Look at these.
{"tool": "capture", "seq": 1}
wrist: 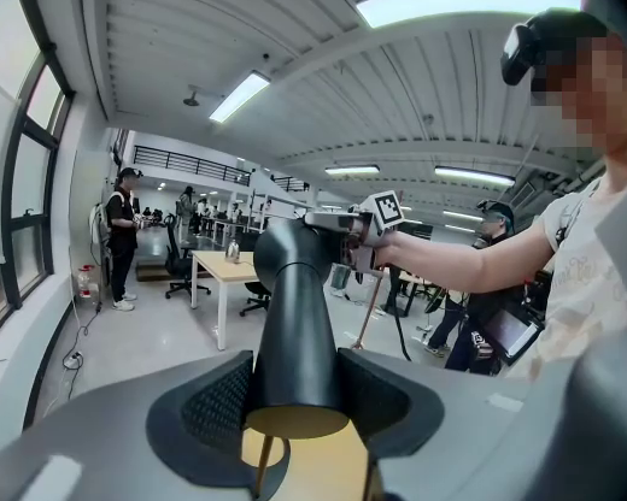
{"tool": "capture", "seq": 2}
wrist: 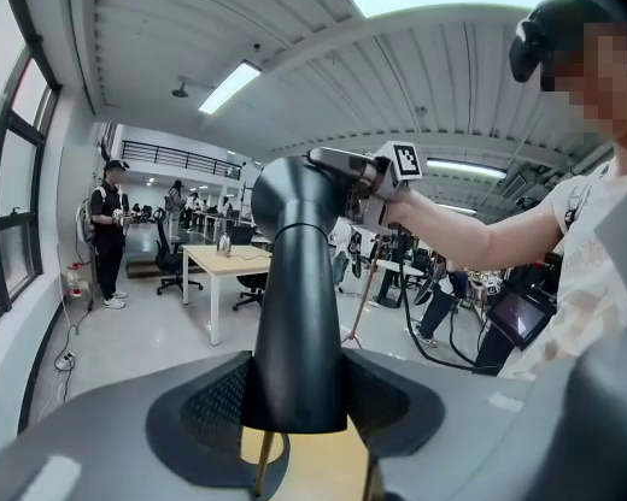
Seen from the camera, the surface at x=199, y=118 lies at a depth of 256 cm.
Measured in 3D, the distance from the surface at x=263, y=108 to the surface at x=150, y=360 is 344 cm.
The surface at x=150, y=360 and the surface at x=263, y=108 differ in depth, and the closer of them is the surface at x=150, y=360.
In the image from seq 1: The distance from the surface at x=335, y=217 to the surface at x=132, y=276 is 363 cm.
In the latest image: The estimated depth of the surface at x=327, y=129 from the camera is 290 cm.
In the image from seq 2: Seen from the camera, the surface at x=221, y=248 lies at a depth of 174 cm.
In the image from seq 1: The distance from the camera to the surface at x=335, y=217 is 33 cm.
